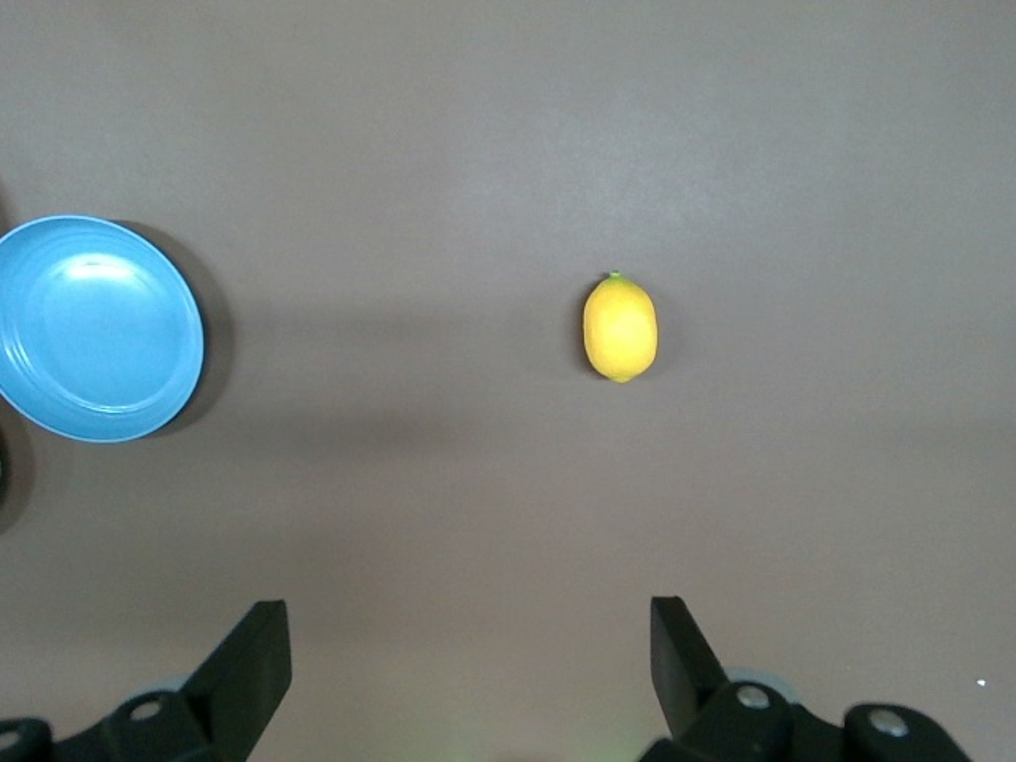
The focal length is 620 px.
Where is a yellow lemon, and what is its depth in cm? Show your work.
Pixel: (621, 327)
Edge pixels: (619, 273), (619, 383)
Size in pixels = 383 - 273 = 110 px
Actual size ≈ 9.3 cm
Distance = focal length × actual size / size in pixels = 620 × 9.3 / 110 = 52.4 cm
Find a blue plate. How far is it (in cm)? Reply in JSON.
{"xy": [97, 327], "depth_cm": 53.9}
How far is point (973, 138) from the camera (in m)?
0.511
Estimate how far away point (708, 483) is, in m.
0.581
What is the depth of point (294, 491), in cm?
58.5
